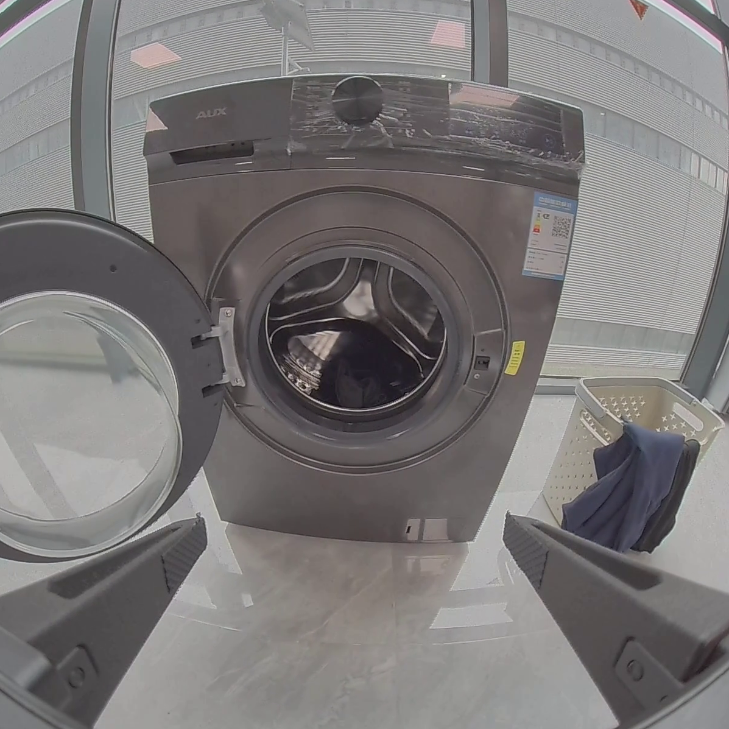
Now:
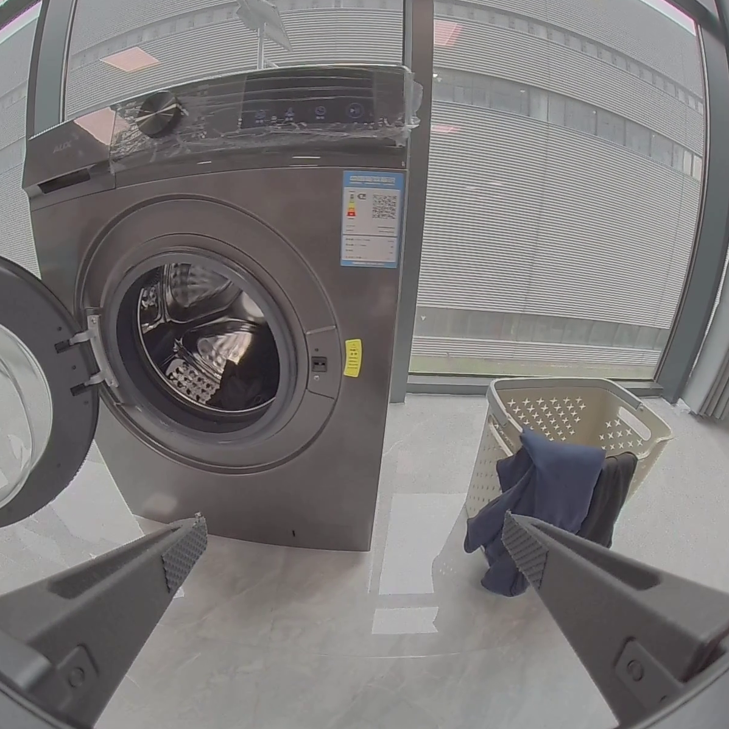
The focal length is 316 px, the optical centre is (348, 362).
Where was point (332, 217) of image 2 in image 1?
[521, 231]
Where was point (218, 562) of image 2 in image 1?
[326, 564]
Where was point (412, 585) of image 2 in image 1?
[513, 570]
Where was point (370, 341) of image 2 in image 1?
[531, 344]
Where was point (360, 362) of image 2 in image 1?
[520, 361]
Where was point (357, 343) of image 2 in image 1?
[521, 345]
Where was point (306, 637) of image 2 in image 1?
[431, 629]
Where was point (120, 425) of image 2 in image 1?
[240, 427]
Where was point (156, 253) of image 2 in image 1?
[329, 244]
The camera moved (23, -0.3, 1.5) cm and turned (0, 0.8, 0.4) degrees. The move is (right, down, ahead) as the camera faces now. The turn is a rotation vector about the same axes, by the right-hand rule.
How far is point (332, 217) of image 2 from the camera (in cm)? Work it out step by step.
In image 1: (521, 231)
Lens distortion: too large to triangulate
Estimated depth ~ 34.2 cm
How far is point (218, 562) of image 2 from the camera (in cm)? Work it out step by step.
In image 1: (326, 564)
Lens distortion: too large to triangulate
Estimated depth ~ 59.1 cm
